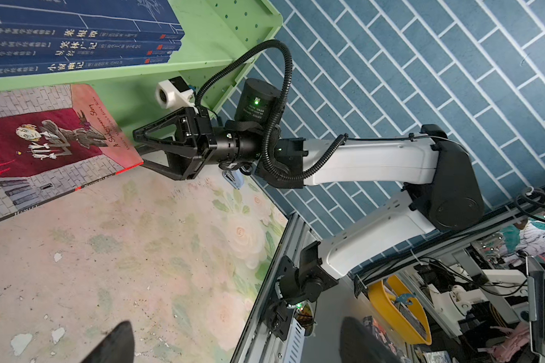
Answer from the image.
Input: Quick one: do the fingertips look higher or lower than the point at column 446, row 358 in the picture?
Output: higher
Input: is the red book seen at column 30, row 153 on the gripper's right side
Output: nope
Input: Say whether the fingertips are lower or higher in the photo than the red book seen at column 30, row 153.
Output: lower
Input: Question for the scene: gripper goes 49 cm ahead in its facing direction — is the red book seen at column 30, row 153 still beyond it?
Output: nope
